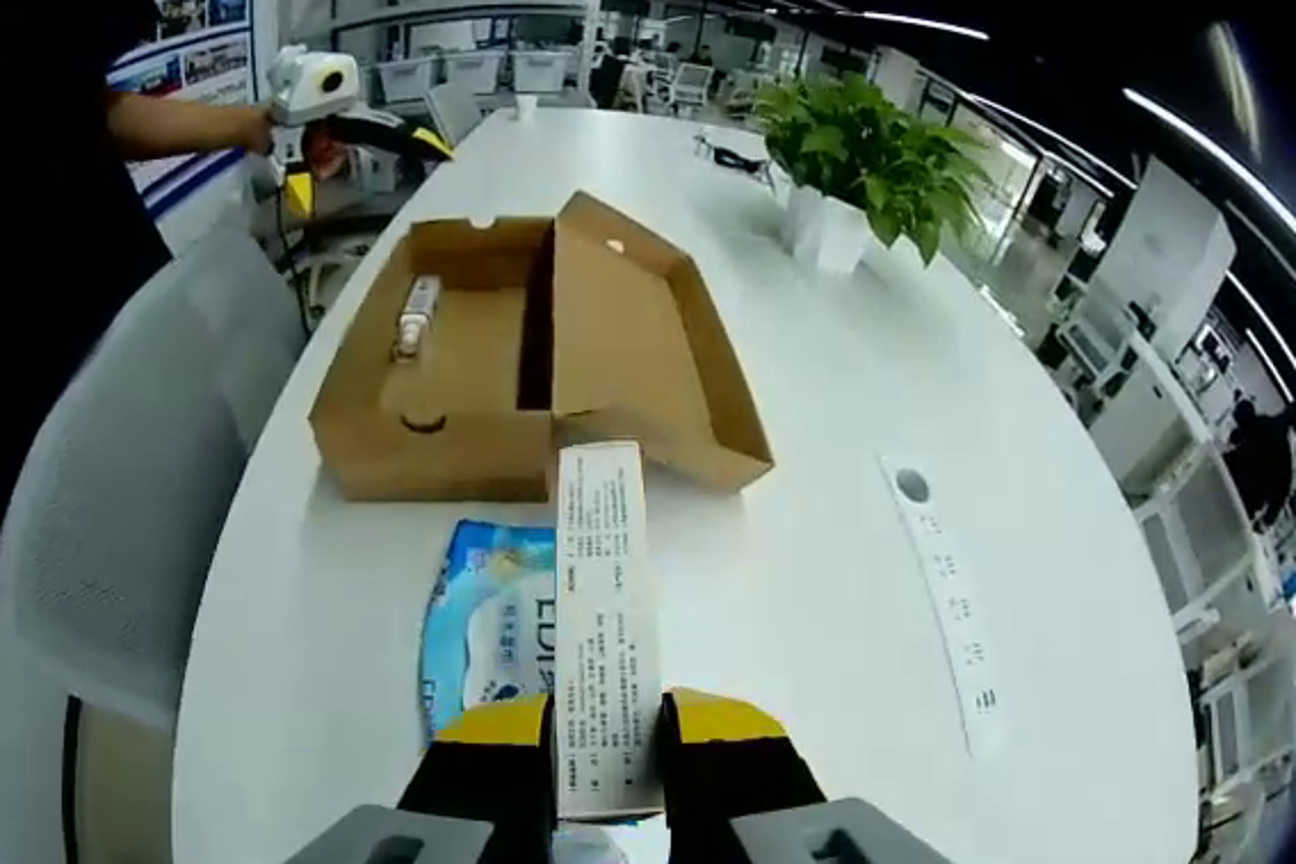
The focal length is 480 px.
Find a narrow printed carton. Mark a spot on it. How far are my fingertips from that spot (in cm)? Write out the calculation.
Where the fingertips would meet: pixel (652, 680), depth ≈ 12.8 cm
Narrow printed carton: pixel (605, 618), depth ≈ 12.2 cm
Forward = object depth − fingertip depth = 12.2 − 12.8 = -0.6 cm
Right of the fingertips ≈ -1.3 cm
Down from the fingertips ≈ -2.0 cm
Straight-line distance = √(forward² + right² + down²) = √((-0.6)² + (-1.3)² + (-2.0)²) = 2.5 cm
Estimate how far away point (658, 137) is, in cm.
109.5
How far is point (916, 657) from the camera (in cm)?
29.2
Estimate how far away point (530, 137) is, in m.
0.98
